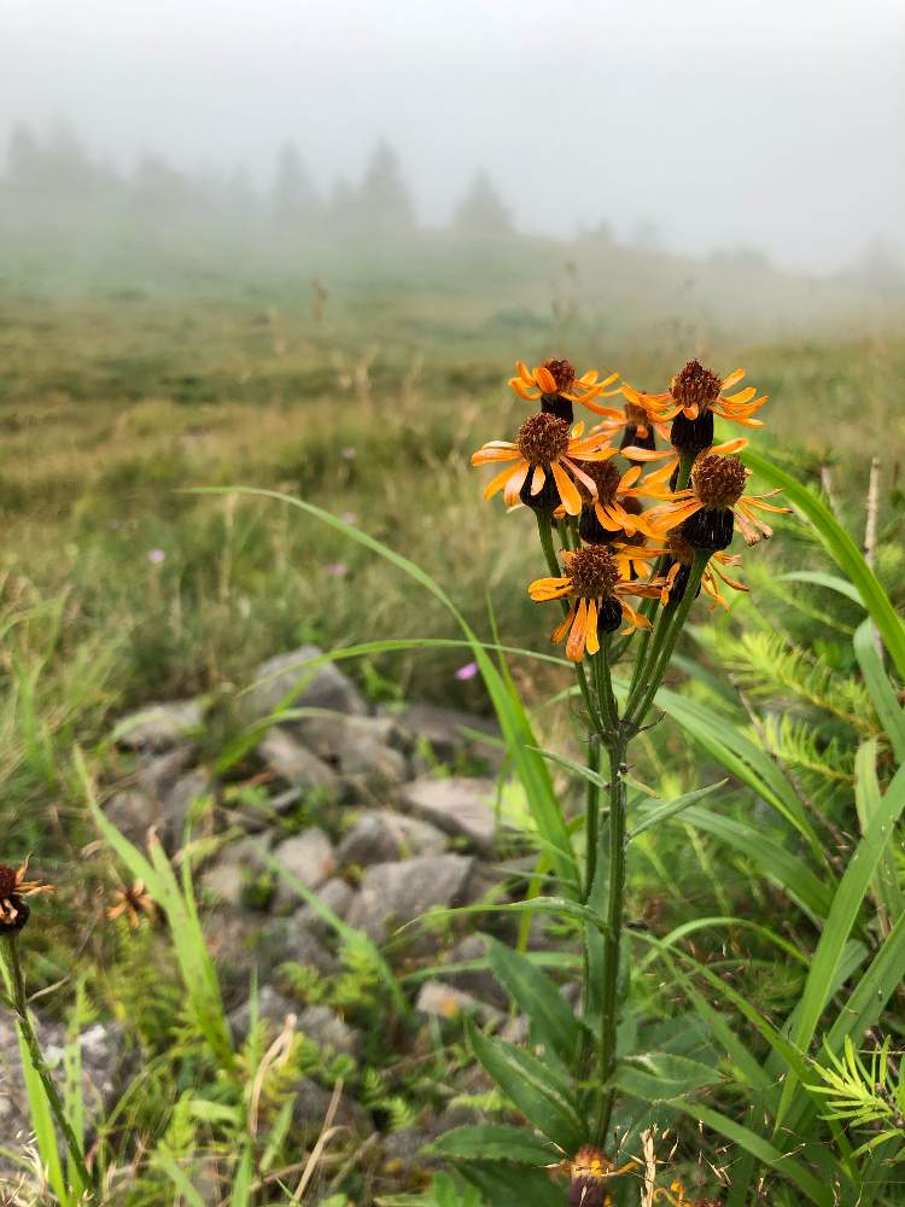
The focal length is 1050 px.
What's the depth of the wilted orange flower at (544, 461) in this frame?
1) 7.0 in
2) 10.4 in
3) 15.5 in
2)
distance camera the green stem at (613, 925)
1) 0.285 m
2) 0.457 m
1)
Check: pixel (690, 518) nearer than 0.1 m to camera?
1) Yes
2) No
2)
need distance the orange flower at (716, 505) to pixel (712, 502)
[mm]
1 mm
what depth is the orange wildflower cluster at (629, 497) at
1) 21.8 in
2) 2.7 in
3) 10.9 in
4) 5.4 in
3)
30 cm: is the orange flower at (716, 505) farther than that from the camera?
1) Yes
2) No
2)
